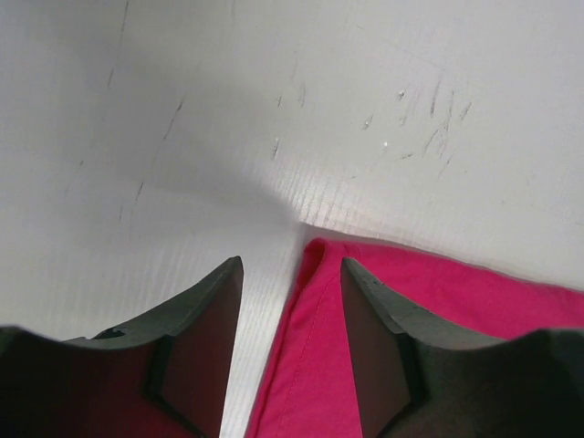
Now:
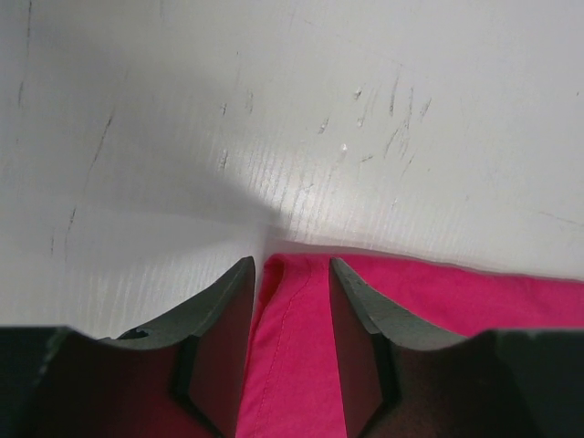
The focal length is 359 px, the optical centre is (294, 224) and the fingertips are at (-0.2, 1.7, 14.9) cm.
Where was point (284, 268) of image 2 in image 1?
[324, 251]
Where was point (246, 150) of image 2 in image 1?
[296, 139]
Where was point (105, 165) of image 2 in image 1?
[171, 145]
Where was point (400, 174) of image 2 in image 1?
[437, 174]
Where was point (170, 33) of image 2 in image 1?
[238, 32]
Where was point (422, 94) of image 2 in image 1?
[463, 98]
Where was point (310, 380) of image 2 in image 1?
[339, 369]
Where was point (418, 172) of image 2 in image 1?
[455, 173]
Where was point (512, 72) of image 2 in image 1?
[553, 81]
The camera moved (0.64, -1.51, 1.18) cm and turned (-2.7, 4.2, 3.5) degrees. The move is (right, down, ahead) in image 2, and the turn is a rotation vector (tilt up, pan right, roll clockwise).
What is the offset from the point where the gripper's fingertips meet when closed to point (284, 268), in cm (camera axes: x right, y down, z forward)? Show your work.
In image 1: (324, 251)
Lens distortion: small
Corrected for the turn = (324, 251) rotated by (2.7, -4.2, -3.5) degrees = (299, 233)
Parallax in y = 233 - 268 = -35 px
Pixels from centre = 233 - 224 = 9 px
Depth = (focal length * move down - pixels from centre * move ahead) / parallax = (359 * (-1.51) - 9 * 1.18) / (-35) = (-542.09 - 10.62) / (-35) = -552.71 / (-35) = 15.8 cm
Right of the camera = (x - centre x) * depth / focal length = (284 - 294) * 15.8 / 359 = -0.4 cm
Down from the camera = (y - centre y) * depth / focal length = (268 - 224) * 15.8 / 359 = 1.9 cm
Offset = (right, down, depth) - fingertips = (-0.4, 1.9, 15.8) - (-0.2, 1.7, 14.9) = (-0.2, 0.2, 0.9) cm
Between the fingers? yes
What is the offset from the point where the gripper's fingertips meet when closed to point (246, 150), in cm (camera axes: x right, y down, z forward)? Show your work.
In image 1: (296, 139)
Lens distortion: small
Corrected for the turn = (296, 139) rotated by (2.7, -4.2, -3.5) degrees = (264, 122)
Parallax in y = 122 - 150 = -28 px
Pixels from centre = 122 - 224 = -102 px
Depth = (focal length * move down - pixels from centre * move ahead) / parallax = (359 * (-1.51) - (-102) * 1.18) / (-28) = (-542.09 - (-120.36)) / (-28) = -421.73 / (-28) = 15.1 cm
Right of the camera = (x - centre x) * depth / focal length = (246 - 294) * 15.1 / 359 = -2.0 cm
Down from the camera = (y - centre y) * depth / focal length = (150 - 224) * 15.1 / 359 = -3.1 cm
Offset = (right, down, depth) - fingertips = (-2.0, -3.1, 15.1) - (-0.2, 1.7, 14.9) = (-1.8, -4.8, 0.2) cm
Between the fingers? no
